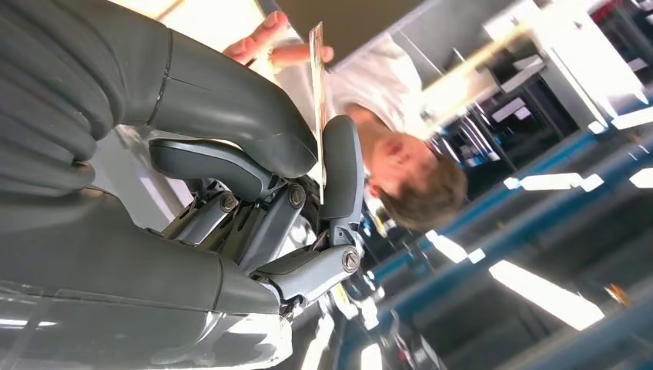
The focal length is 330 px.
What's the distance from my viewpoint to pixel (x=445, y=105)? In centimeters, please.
Pixel (x=445, y=105) sits about 274.4 cm away.
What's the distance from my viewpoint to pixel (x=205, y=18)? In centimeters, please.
Pixel (x=205, y=18) sits about 47.6 cm away.
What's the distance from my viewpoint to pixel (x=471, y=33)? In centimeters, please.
Pixel (x=471, y=33) sits about 246.3 cm away.
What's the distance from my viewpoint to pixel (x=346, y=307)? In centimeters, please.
Pixel (x=346, y=307) sits about 209.2 cm away.
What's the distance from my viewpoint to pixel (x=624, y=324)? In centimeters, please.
Pixel (x=624, y=324) sits about 180.8 cm away.
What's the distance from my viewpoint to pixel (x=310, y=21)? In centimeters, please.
Pixel (x=310, y=21) sits about 28.4 cm away.
